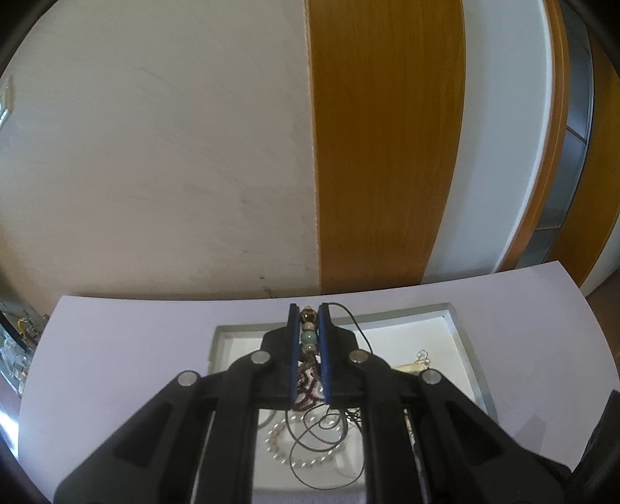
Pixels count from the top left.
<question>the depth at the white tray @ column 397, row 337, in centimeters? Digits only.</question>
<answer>27.0</answer>
